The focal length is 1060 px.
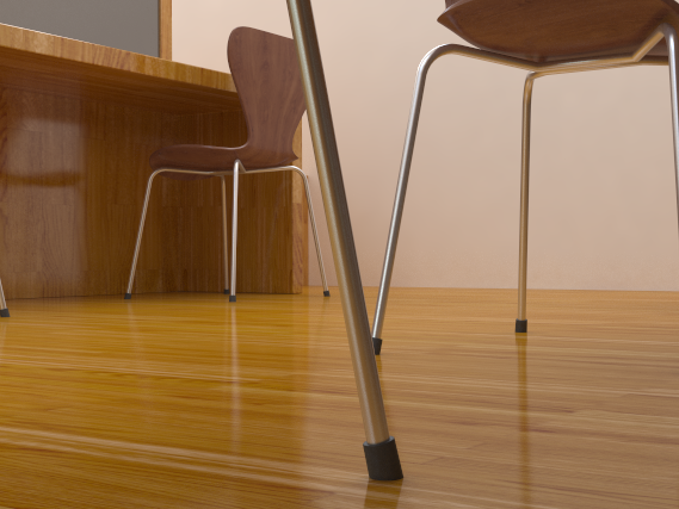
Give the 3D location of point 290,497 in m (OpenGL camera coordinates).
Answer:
(-0.02, -0.11, -0.49)

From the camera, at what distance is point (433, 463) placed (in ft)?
1.88

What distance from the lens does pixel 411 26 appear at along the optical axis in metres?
3.76

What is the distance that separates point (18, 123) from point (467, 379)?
85.2 inches

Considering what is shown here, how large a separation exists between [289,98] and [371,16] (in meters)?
1.16

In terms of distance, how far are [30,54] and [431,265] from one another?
177 centimetres

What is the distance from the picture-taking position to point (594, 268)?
3381 mm

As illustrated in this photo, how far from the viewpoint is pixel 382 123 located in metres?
3.82

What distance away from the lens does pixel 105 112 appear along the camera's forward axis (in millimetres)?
3096

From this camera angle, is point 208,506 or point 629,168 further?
point 629,168

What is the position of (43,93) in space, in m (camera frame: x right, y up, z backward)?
(-0.81, 0.44, -2.89)

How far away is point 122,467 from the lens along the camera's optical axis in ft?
1.85

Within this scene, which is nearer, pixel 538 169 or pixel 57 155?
pixel 57 155

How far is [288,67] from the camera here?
9.13ft

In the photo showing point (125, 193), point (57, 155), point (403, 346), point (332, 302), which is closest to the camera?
point (403, 346)

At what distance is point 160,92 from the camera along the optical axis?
2873mm

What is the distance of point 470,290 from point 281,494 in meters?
2.93

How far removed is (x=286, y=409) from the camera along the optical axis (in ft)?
2.55

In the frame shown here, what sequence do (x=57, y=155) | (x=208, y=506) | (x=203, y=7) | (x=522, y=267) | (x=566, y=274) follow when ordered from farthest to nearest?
(x=203, y=7) > (x=566, y=274) > (x=57, y=155) > (x=522, y=267) > (x=208, y=506)

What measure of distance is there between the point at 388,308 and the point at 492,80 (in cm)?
155

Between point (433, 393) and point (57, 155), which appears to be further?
point (57, 155)

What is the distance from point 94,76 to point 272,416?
2039 millimetres

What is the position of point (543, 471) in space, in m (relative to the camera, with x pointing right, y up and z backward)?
(0.11, -0.11, -0.55)
